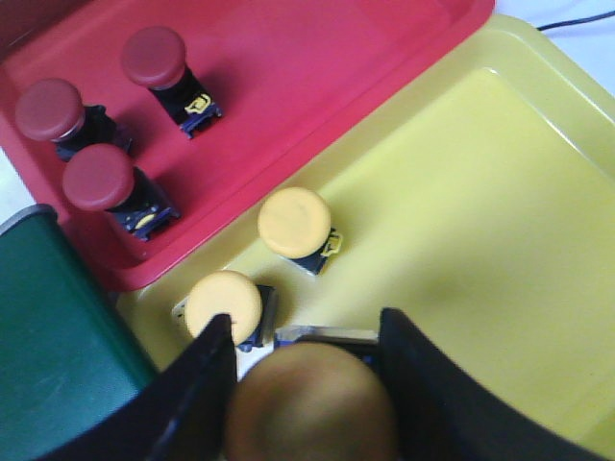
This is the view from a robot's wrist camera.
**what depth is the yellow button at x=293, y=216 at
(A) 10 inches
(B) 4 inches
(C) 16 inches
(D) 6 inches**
(A)

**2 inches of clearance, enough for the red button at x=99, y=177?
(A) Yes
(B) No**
(A)

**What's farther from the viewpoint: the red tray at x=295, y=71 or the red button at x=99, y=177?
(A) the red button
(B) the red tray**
(B)

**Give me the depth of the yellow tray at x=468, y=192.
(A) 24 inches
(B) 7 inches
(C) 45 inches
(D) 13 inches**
(D)

